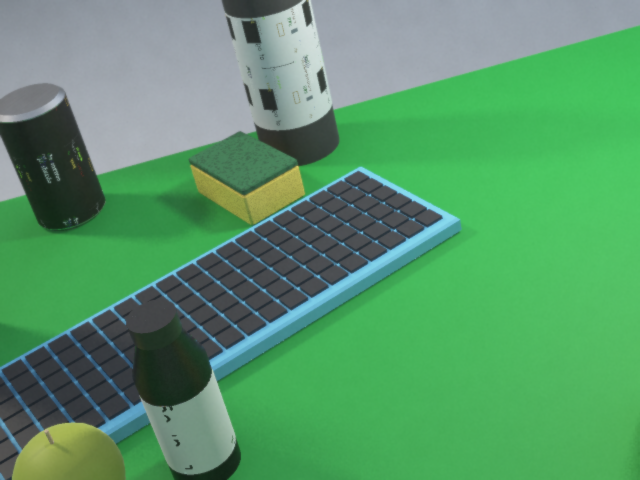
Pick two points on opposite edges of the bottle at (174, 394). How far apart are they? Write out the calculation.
Physical size ≈ 4.4 cm
Edges: (144, 405), (215, 380)
Size in pixels = sqrt((215 - 144)^2 + (405 - 380)^2) = 75 px
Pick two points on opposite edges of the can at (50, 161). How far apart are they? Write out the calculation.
Physical size ≈ 13.3 cm
Edges: (22, 87), (76, 227)
Size in pixels = sqrt((76 - 22)^2 + (227 - 87)^2) = 150 px
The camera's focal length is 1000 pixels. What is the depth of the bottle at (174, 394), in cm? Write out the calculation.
Depth = focal length * physical size / size in pixels = 1000 * 4.4 / 75 = 58.7 cm
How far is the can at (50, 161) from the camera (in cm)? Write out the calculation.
Depth = focal length * physical size / size in pixels = 1000 * 13.3 / 150 = 88.7 cm
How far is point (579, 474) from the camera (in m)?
0.585
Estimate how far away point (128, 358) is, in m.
0.728
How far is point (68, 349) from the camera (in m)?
0.750
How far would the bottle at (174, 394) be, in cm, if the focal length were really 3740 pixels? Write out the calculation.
Depth = focal length * physical size / size in pixels = 3740 * 4.4 / 75 = 219.4 cm
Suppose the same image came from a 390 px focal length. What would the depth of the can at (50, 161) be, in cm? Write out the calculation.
Depth = focal length * physical size / size in pixels = 390 * 13.3 / 150 = 34.6 cm
